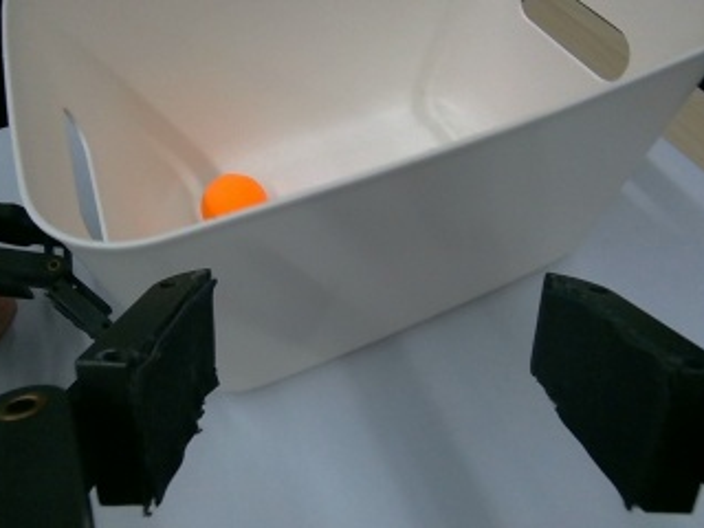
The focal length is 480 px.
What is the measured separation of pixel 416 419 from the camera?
0.804 feet

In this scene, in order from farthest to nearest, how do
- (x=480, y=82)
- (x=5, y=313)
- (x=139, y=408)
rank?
1. (x=480, y=82)
2. (x=5, y=313)
3. (x=139, y=408)

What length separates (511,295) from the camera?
28.3 centimetres

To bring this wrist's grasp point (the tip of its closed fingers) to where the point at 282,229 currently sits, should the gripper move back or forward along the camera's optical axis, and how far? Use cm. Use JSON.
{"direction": "forward", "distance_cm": 2.7}

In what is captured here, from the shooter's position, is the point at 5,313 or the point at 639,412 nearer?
the point at 639,412

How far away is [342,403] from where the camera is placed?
9.82 inches

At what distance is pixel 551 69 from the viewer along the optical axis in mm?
275

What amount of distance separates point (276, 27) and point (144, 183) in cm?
12.1

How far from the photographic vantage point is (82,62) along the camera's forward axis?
0.230 m

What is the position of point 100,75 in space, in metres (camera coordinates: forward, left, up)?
(0.242, 0.132, 0.098)

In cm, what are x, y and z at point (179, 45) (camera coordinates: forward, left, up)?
(26.0, 9.6, 12.2)

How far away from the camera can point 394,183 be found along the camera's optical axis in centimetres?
14.4

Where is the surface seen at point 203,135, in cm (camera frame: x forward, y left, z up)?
(30.9, 9.8, 8.5)

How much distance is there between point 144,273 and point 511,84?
26.0 centimetres

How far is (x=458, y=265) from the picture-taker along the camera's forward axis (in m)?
0.219

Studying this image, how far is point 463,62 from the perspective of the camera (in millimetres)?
329

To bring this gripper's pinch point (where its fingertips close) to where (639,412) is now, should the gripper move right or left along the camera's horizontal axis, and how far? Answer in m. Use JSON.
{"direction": "right", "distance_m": 0.040}

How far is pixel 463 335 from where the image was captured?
0.270 meters

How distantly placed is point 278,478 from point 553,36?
0.418 m

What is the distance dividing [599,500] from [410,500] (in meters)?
0.087

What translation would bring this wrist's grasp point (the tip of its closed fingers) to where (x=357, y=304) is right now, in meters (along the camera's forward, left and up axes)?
(0.096, 0.001, -0.011)

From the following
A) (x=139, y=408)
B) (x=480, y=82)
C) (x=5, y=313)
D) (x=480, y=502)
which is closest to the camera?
(x=139, y=408)

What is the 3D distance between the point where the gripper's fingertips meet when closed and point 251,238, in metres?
0.043

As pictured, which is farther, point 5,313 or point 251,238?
point 5,313

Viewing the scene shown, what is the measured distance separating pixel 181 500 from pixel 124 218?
0.140 meters

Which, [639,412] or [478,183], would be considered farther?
[478,183]

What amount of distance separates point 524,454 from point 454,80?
0.806 ft
